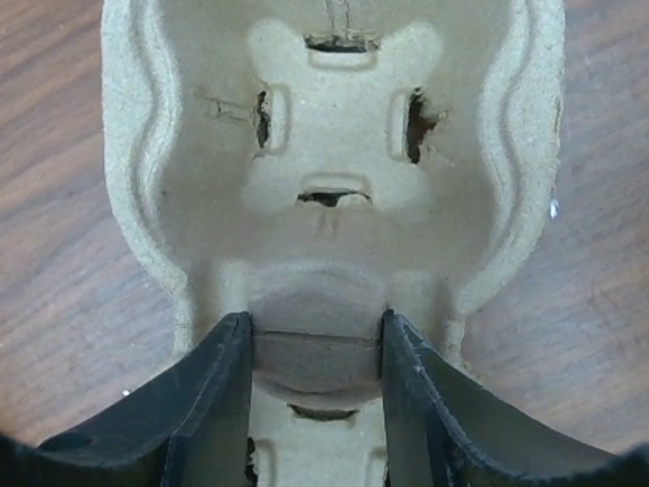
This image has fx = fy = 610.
- lens-to-point 545,448 distance: 70 millimetres.
- further back: point 581,184 or point 220,27: Point 581,184.
- point 528,56 depth: 131 millimetres.
- distance point 84,481 to point 63,220: 198 millimetres.
- point 449,464 z distance from camera: 72 millimetres.
- point 63,220 depth (from camera): 224 millimetres.
- point 84,481 observed depth: 44 millimetres.
- direct distance point 449,464–point 545,448: 11 millimetres.
